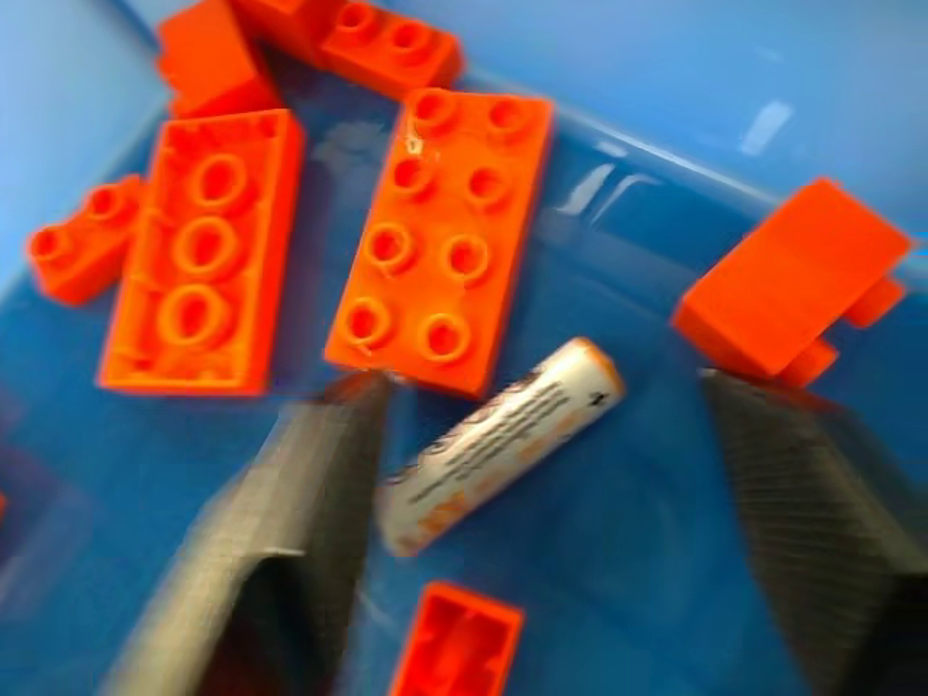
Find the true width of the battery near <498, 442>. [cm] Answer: The battery near <498, 442> measures 1.4cm across.
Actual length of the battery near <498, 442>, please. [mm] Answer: The span of the battery near <498, 442> along its longest direction is 51mm.
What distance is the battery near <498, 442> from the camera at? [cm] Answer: The camera is separated from the battery near <498, 442> by 9.9cm.
